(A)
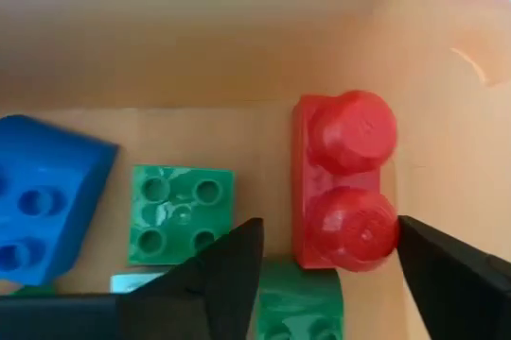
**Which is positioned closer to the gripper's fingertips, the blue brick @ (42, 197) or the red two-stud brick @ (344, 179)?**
The red two-stud brick

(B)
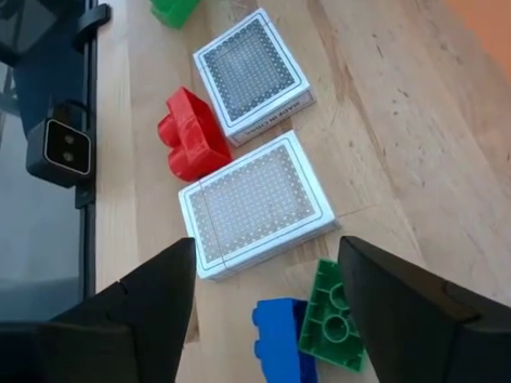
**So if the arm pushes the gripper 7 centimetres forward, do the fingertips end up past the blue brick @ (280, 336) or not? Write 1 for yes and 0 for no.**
1

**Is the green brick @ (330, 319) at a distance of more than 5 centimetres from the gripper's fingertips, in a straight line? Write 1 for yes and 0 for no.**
1

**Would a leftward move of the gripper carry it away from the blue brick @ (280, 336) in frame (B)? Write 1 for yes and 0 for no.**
1

